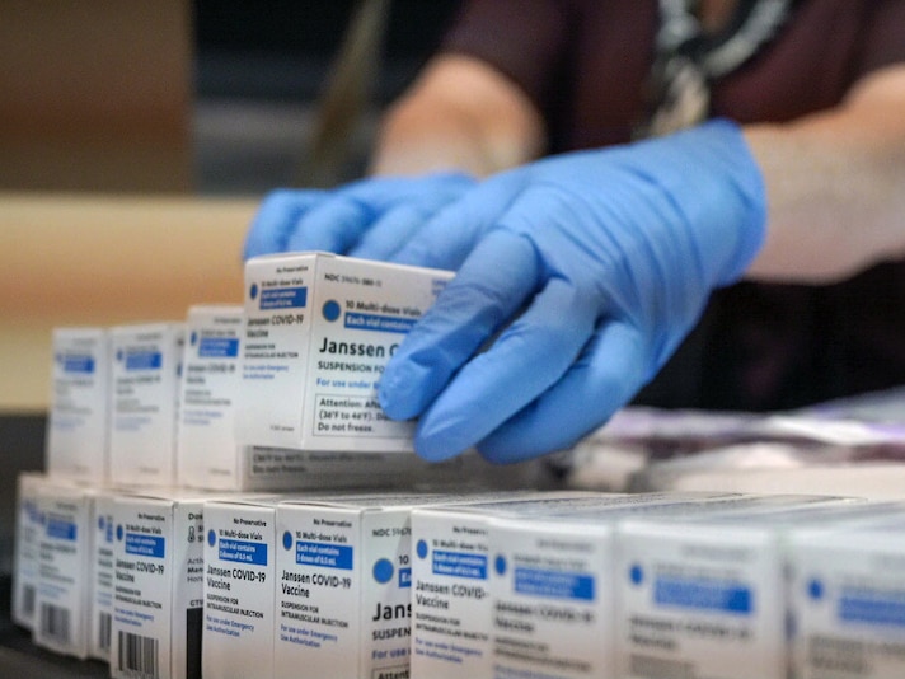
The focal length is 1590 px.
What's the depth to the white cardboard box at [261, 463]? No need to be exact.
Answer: roughly 0.50 m
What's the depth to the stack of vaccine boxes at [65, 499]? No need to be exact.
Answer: roughly 0.52 m
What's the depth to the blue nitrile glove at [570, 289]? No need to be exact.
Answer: roughly 0.52 m
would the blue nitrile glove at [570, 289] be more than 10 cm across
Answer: no
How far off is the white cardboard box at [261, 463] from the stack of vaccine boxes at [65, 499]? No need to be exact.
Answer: roughly 0.07 m
